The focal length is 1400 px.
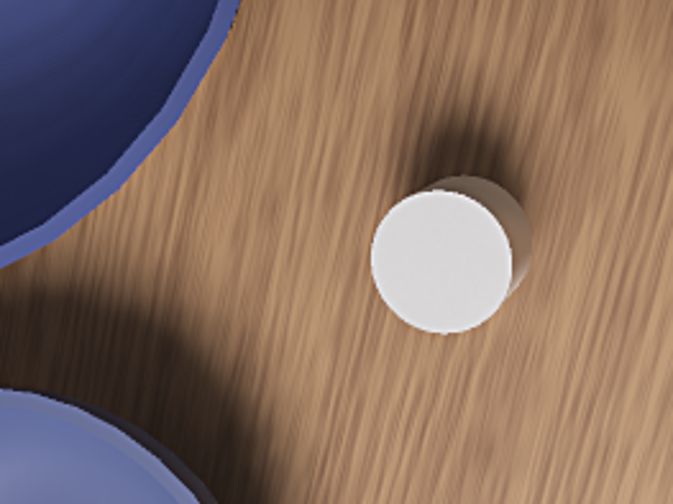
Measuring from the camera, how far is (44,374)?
0.892 ft

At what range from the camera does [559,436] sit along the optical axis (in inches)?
9.51

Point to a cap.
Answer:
(451, 254)

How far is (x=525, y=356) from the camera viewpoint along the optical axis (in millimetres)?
241

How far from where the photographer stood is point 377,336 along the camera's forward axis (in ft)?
0.816
